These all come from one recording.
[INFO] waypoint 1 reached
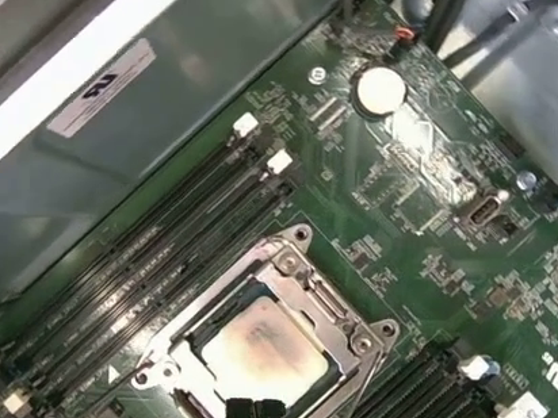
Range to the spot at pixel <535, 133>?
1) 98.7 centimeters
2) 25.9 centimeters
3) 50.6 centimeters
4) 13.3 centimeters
2)
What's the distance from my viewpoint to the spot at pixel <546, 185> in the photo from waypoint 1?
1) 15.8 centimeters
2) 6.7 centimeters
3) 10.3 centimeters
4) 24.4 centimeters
4)
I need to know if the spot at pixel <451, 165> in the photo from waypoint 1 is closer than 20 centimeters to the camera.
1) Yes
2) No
2)
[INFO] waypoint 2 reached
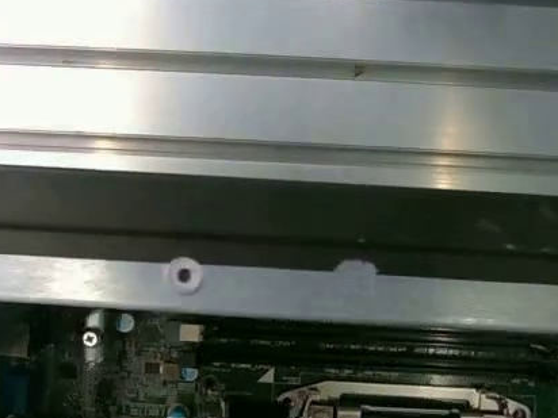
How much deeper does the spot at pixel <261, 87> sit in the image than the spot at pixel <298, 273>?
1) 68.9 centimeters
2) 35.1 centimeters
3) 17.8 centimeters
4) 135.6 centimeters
3)
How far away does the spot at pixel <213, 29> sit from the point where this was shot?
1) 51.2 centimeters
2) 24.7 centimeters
2)
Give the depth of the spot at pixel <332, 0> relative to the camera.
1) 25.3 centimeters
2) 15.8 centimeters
1)
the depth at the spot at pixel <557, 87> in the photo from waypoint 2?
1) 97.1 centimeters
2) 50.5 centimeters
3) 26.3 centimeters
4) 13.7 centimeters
3)
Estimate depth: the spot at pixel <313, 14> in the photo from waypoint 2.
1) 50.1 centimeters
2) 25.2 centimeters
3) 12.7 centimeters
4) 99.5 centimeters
2)
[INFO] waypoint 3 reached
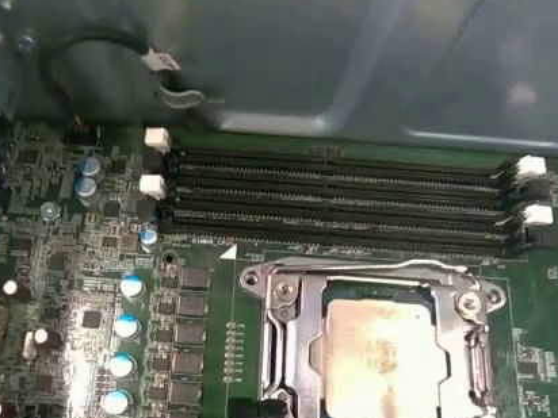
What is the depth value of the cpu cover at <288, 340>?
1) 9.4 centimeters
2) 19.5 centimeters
2)
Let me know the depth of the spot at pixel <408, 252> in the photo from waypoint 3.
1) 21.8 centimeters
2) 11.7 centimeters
1)
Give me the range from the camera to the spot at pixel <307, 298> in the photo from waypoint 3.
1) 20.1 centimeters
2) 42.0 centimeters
1)
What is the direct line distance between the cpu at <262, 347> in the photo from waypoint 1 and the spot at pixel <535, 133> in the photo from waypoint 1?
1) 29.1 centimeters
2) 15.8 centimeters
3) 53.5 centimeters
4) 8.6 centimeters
2)
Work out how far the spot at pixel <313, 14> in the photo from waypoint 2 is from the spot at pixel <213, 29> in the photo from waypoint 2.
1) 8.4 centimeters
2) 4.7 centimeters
2)
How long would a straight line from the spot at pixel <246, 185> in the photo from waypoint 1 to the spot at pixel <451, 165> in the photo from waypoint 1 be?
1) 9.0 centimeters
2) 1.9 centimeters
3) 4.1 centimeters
1)
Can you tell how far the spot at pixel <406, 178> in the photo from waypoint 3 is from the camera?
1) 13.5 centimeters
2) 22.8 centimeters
2)
